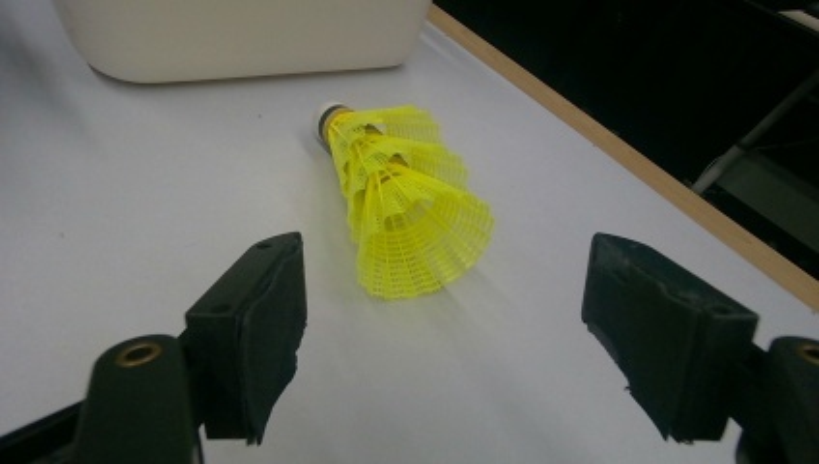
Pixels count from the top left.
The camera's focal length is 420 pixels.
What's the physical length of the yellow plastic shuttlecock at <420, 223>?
That's around 9.6 cm.
